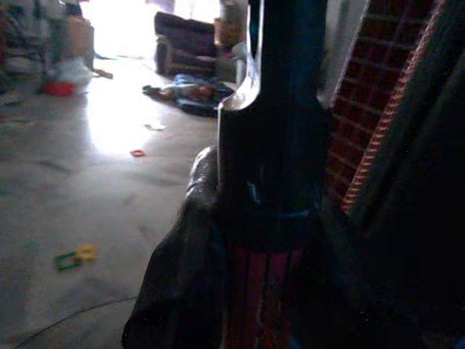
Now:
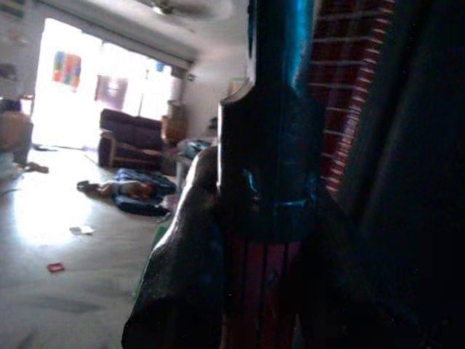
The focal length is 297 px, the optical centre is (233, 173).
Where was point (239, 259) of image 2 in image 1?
on the gripper
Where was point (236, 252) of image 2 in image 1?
on the gripper
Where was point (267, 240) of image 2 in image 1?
on the gripper
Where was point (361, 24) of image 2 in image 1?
out of view
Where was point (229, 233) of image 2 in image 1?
on the gripper
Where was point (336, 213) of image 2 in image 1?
on the gripper
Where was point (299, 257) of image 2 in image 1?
on the gripper
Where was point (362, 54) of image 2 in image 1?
out of view
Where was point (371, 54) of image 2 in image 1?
out of view
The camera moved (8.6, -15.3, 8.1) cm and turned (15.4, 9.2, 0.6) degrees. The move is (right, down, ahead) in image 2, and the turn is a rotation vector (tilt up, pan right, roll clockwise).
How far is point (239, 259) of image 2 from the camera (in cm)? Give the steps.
In image 1: it moves with the camera, so can't triangulate
Depth by eye: about 6.5 cm
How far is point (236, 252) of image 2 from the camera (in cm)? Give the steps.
In image 1: it moves with the camera, so can't triangulate
Depth by eye: about 6.5 cm
